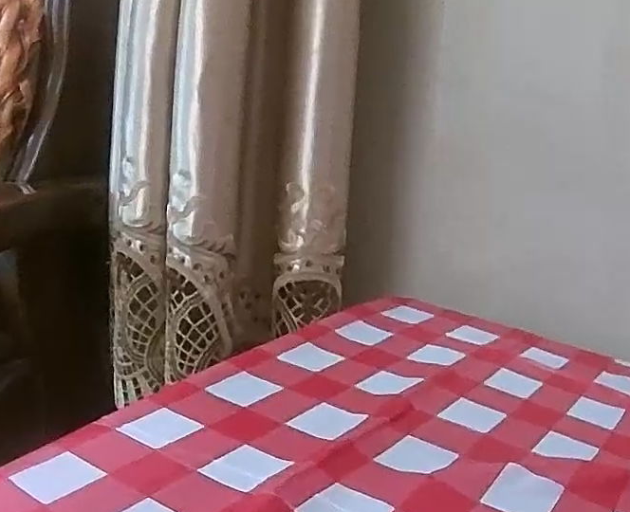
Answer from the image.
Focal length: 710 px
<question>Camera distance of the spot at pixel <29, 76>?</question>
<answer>Its depth is about 68 cm.</answer>
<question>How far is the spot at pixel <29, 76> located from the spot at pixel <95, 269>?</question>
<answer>Around 22 cm.</answer>
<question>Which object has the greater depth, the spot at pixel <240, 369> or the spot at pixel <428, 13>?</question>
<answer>Looks like the spot at pixel <428, 13>.</answer>
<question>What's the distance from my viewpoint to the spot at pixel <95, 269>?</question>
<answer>The spot at pixel <95, 269> sits about 69 cm away.</answer>
